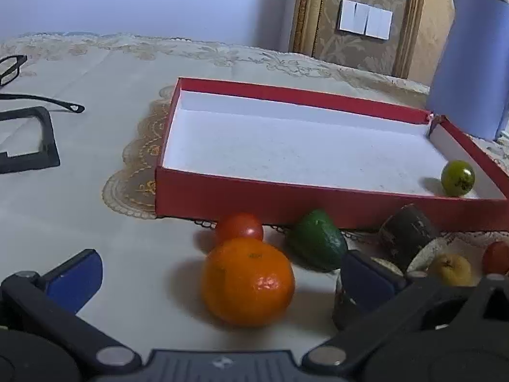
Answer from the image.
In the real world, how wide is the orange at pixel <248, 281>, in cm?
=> ~4.2 centimetres
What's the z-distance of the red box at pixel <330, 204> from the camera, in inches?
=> ~8.4 inches
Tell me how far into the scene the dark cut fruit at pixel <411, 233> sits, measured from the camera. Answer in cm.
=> ~19.1 centimetres
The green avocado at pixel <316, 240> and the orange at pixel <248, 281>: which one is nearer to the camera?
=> the orange
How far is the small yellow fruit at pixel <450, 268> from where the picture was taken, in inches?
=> ~6.8 inches
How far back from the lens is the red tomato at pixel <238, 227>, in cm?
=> ~19.0 centimetres
